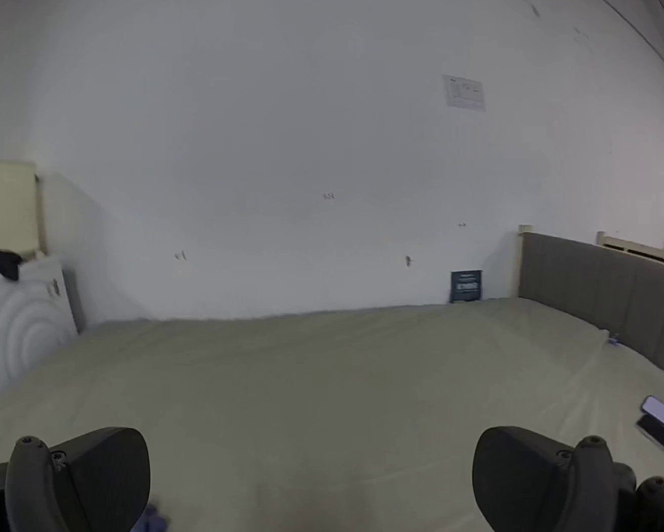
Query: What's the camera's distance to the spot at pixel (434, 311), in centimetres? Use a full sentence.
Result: The distance between the lens and the spot at pixel (434, 311) is 109 centimetres.
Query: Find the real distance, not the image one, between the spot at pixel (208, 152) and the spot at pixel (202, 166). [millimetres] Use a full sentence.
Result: distance from the spot at pixel (208, 152) to the spot at pixel (202, 166) is roughly 64 millimetres
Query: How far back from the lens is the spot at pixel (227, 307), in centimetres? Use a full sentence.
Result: From the lens, the spot at pixel (227, 307) is about 117 centimetres away.
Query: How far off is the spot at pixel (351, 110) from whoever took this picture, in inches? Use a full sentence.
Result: In camera coordinates, the spot at pixel (351, 110) has a depth of 43 inches.
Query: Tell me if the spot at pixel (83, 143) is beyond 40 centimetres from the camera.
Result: yes
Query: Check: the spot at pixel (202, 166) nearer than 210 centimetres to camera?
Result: yes
